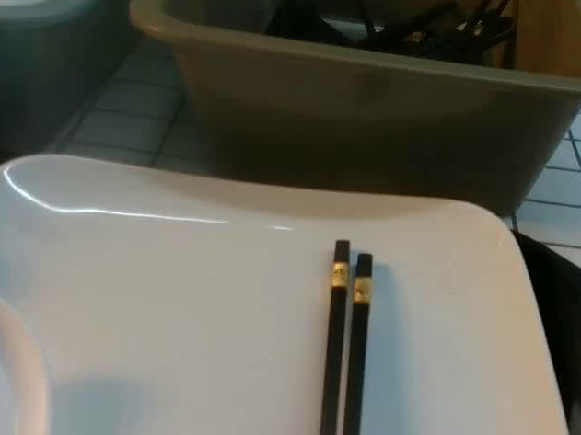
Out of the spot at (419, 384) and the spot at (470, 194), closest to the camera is the spot at (419, 384).
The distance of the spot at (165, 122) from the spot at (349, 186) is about 0.12 m.
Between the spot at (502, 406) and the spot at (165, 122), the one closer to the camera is the spot at (502, 406).
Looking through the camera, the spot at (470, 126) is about 0.38 m away.
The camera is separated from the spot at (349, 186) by 0.43 m.
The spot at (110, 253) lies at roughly 0.36 m from the camera.
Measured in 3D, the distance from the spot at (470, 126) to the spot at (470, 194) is 0.05 m.
